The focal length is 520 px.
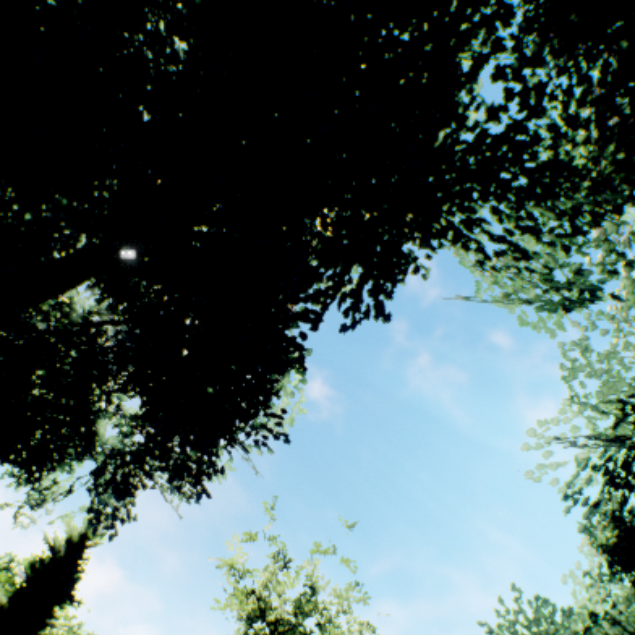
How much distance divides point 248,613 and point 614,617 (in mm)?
21119

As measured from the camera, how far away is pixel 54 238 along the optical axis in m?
19.0

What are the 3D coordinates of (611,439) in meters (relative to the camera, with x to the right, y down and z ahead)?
(8.55, 3.82, 16.57)

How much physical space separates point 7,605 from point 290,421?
2962 centimetres

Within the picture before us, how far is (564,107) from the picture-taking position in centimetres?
1396

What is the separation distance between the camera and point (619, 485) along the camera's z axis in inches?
667

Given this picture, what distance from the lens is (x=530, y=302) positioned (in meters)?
15.8

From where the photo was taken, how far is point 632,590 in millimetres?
17159

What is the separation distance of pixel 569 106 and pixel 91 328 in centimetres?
1562

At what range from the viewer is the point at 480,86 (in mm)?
20138

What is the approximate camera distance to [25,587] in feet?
106

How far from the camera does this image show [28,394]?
19.2m

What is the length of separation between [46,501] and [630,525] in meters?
21.7

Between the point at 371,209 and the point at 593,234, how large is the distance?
9104 millimetres

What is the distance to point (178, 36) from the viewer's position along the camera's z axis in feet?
38.5

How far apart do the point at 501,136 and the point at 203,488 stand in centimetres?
1240

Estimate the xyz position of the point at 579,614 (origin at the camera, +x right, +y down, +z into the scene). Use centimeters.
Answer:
(788, 924, 1616)

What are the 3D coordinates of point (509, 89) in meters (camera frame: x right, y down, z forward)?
(3.01, -3.62, 9.73)
